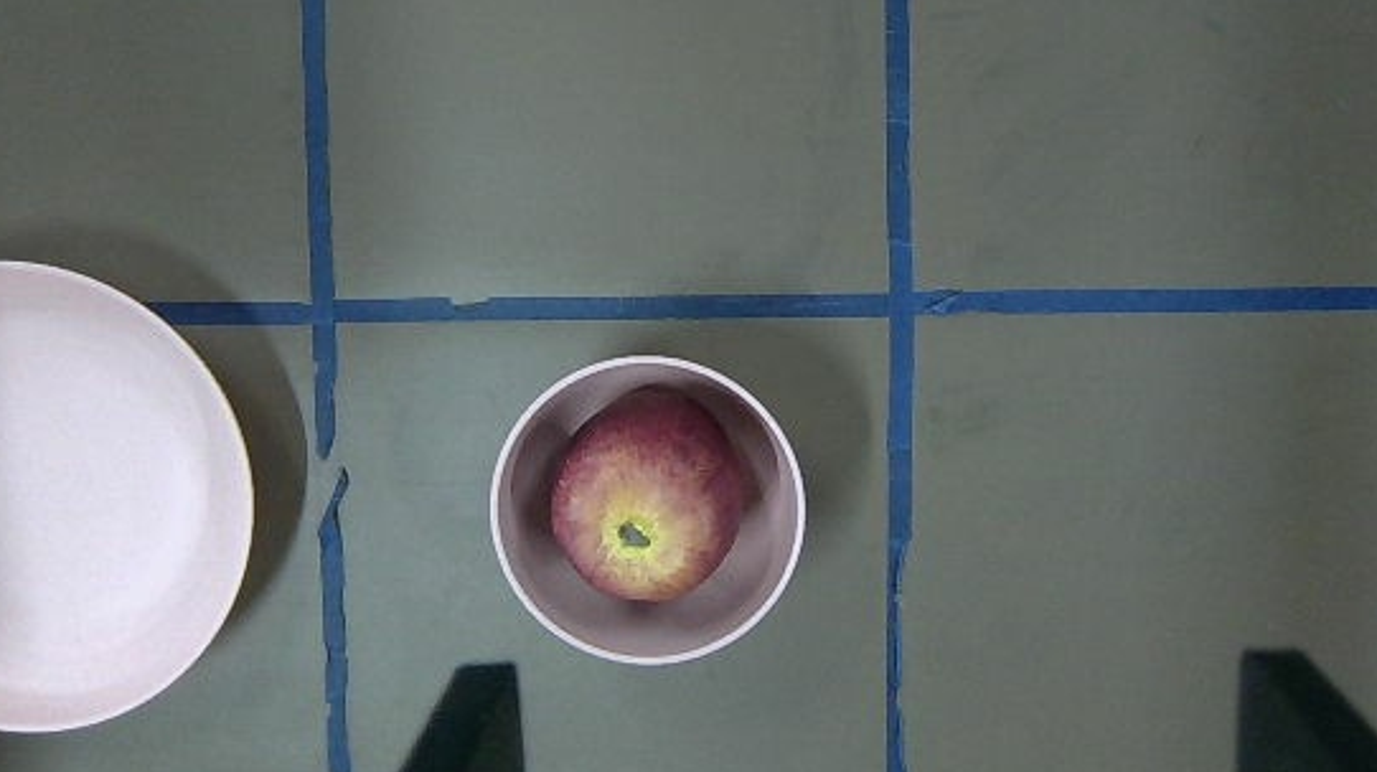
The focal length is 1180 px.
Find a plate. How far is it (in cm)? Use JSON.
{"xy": [110, 499], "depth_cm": 49.8}
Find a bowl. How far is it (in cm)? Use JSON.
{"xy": [623, 631], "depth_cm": 46.7}
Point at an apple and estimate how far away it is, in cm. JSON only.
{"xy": [646, 509], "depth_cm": 43.2}
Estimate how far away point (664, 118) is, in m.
0.490
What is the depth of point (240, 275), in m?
0.496
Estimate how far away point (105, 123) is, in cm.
49.2
